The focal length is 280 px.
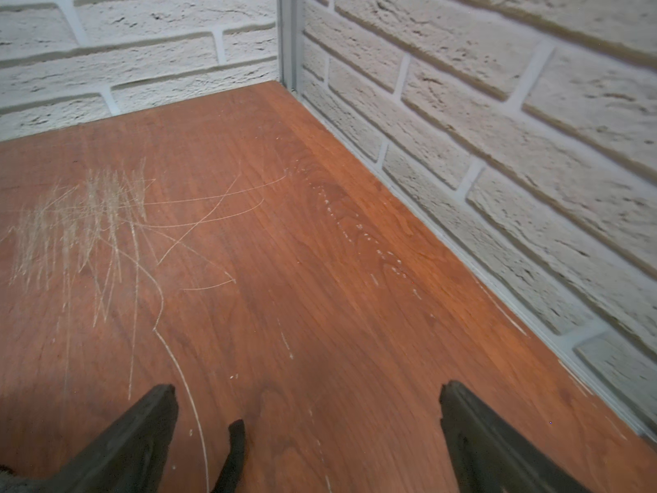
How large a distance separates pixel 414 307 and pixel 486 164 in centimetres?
14.0

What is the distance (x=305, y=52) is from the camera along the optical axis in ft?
1.409

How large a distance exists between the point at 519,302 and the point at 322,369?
0.211 m

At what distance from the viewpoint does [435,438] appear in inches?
7.06

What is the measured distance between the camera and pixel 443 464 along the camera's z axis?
0.172 m

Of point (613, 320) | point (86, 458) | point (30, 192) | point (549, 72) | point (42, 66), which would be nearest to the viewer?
point (86, 458)

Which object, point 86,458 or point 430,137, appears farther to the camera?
point 430,137

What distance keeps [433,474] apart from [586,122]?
0.752ft

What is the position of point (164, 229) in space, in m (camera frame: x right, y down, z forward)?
(-0.158, -0.016, 0.256)

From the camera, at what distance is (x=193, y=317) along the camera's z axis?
0.681 ft

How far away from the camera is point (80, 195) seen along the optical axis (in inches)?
10.76

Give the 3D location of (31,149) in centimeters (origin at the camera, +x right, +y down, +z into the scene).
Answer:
(-36.8, -11.2, 31.5)

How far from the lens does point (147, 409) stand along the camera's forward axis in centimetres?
7.5

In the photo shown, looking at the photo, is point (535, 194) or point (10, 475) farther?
point (535, 194)

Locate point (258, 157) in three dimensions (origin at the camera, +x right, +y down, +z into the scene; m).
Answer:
(-0.087, -0.101, 0.331)

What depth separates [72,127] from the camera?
1.138 feet

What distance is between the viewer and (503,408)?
19.7 centimetres

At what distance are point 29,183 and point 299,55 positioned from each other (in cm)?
39.0

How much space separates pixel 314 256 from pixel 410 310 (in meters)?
0.092

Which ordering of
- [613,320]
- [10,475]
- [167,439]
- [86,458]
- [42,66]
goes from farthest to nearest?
[42,66], [613,320], [10,475], [167,439], [86,458]

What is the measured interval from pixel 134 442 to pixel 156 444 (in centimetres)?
1.3

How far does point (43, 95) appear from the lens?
32.2 centimetres

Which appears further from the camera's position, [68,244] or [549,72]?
[68,244]
